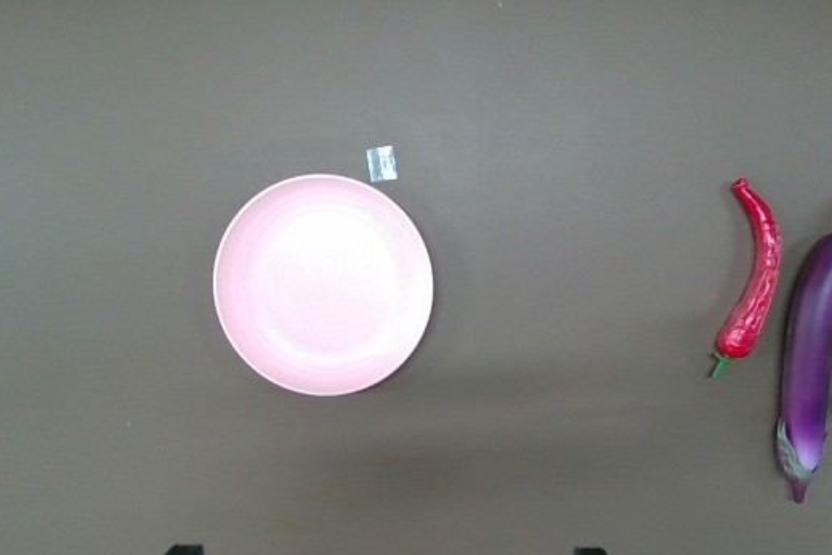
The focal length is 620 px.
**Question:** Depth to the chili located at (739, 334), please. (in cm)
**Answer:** 54.4 centimeters.

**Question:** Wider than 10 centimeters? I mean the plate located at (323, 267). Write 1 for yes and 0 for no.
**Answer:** 1

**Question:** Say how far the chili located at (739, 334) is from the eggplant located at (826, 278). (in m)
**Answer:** 0.082 meters.

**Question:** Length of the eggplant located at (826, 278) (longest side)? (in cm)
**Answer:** 22.7 centimeters.

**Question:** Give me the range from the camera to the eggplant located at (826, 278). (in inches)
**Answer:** 20.6 inches.

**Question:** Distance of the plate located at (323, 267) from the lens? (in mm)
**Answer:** 569 millimeters.

